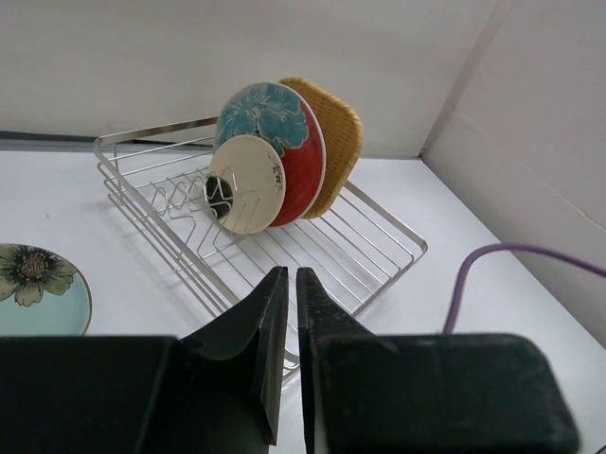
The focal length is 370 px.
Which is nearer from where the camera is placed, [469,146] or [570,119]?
[570,119]

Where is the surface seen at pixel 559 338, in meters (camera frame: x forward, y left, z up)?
(0.679, -0.470, -0.196)

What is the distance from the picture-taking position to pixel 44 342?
34mm

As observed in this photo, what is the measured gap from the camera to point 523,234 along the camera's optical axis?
2.821 ft

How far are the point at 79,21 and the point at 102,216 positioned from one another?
11.14 inches

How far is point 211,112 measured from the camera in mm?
715

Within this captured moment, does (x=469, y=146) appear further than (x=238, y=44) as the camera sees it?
Yes

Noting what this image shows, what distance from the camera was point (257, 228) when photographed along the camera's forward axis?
56.7 cm

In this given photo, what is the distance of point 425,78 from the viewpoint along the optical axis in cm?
89.2

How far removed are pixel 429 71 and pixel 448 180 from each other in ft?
0.98

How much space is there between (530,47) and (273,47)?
1.885 feet

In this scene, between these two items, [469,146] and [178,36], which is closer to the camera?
[178,36]

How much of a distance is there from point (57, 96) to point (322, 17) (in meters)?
0.47

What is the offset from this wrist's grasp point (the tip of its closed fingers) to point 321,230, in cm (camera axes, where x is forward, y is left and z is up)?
(52.8, -3.5, 2.0)

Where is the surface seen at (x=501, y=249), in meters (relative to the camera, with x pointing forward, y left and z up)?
(0.823, -0.438, -0.038)

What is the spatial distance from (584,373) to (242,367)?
2.567 feet

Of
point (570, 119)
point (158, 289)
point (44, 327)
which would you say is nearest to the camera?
point (44, 327)

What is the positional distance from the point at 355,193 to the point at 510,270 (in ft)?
1.27

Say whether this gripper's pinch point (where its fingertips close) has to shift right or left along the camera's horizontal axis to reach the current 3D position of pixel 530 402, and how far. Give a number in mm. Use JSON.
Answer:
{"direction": "right", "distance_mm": 25}

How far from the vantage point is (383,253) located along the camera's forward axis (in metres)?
0.68

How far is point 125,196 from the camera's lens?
554 millimetres

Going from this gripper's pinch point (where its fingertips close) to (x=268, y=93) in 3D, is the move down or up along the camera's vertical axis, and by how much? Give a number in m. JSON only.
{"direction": "up", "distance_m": 0.217}

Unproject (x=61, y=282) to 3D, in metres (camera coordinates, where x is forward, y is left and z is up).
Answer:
(0.429, 0.286, -0.058)

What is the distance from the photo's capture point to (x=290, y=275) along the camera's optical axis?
0.57 metres

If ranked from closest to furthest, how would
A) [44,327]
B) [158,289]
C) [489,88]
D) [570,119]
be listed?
[44,327] < [158,289] < [570,119] < [489,88]

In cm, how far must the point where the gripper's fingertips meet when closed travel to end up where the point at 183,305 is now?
36.7

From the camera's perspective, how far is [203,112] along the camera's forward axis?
0.71 meters
